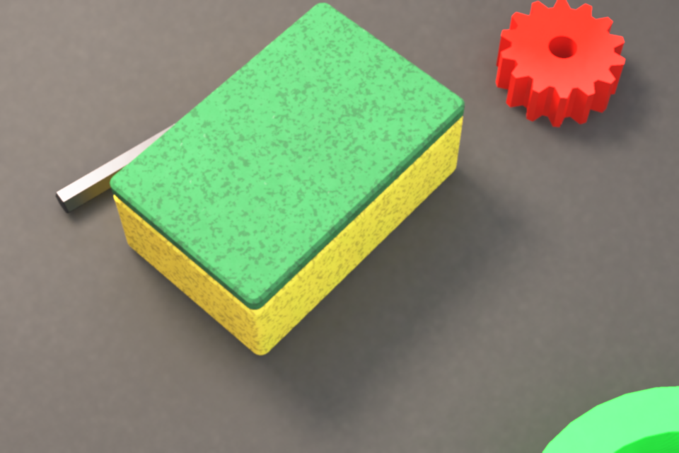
Q: Where along the depth axis is the sponge, counting from the camera in centimetres?
A: about 36.8 cm
Q: Any idea how wide the sponge is in centimetres?
A: about 6.8 cm
Q: Can u tell how long the sponge is
[centimetres]
A: about 9.8 cm
Q: What's the distance to the gear from the camera position in centimetres?
A: about 41.4 cm
